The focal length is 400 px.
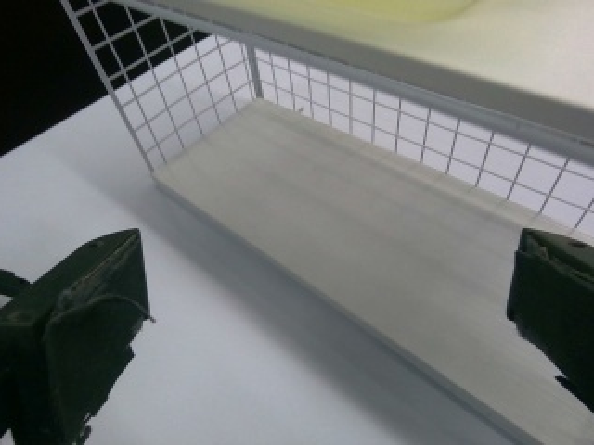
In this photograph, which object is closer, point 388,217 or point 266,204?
point 388,217

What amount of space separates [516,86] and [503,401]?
192mm

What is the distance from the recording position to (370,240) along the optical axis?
1.016ft

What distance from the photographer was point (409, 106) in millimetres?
432

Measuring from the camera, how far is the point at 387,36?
0.129 m

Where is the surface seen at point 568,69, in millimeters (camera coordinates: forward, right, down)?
(107, 72, -41)

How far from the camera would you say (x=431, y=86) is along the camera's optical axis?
12.0cm

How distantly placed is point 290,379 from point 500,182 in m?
0.241

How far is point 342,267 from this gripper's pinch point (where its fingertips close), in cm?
18.8

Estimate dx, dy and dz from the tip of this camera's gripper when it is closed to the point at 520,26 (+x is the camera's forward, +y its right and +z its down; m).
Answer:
(0.011, 0.061, -0.067)

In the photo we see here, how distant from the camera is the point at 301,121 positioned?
1.366ft

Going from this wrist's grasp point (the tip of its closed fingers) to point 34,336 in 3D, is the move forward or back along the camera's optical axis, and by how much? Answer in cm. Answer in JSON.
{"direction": "back", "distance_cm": 5.5}

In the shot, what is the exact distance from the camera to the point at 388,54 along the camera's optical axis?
0.409 feet

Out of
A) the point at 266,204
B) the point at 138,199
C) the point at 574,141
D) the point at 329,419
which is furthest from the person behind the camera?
the point at 138,199

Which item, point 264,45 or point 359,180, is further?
point 359,180

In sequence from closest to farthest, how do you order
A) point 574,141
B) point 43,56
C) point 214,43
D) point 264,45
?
point 574,141
point 264,45
point 214,43
point 43,56

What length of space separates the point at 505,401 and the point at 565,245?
185 mm

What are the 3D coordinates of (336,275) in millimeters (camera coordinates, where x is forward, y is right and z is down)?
(293, 29, 38)

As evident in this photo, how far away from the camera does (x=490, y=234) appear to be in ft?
0.985

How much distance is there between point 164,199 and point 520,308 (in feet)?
1.150

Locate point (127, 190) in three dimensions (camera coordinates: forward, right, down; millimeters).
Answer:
(403, -171, -33)

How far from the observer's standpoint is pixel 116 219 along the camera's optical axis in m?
0.378

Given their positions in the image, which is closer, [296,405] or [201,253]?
[296,405]

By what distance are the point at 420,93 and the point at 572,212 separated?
27.0cm

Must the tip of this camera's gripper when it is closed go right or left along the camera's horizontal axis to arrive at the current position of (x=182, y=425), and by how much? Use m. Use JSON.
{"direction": "left", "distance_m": 0.080}

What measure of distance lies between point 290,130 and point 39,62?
0.976 metres

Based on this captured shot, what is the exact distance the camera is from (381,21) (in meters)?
0.136
